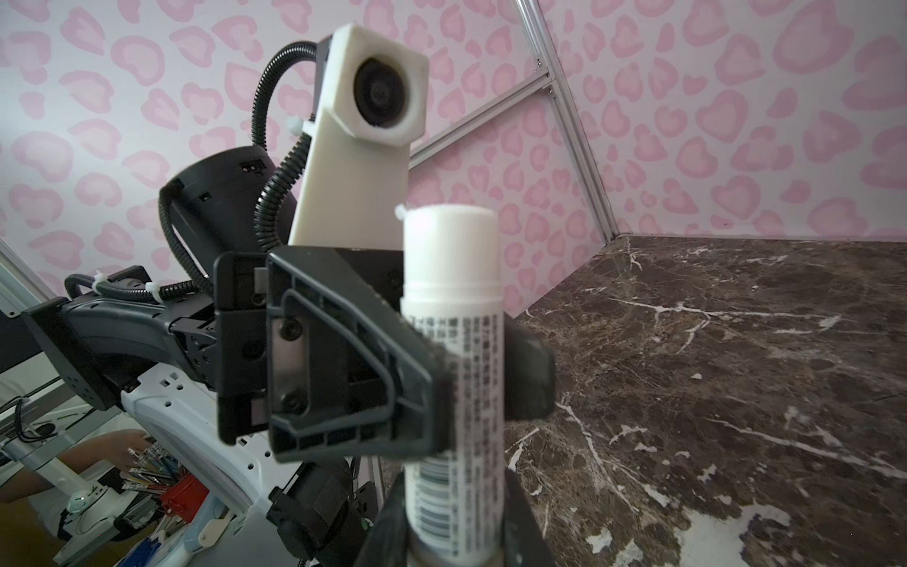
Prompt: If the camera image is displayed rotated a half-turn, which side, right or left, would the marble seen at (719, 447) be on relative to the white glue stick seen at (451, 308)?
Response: left

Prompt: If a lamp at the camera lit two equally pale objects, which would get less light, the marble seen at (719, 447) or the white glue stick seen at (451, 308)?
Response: the marble

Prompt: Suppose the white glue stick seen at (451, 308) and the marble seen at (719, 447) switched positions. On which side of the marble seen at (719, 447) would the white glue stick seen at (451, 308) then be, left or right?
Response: right

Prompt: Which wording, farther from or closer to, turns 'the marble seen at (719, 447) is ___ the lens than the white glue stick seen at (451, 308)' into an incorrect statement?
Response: closer to

